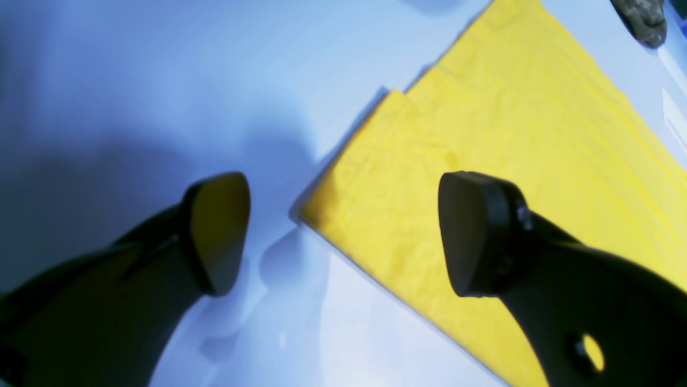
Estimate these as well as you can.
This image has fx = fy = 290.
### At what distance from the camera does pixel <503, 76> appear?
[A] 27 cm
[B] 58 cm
A

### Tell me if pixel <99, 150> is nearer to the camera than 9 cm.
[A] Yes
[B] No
B

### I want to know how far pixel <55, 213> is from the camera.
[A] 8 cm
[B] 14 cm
B

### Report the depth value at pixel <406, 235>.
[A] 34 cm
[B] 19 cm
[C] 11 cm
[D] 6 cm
B

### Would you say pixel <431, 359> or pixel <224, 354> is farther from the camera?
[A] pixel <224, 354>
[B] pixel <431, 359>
B

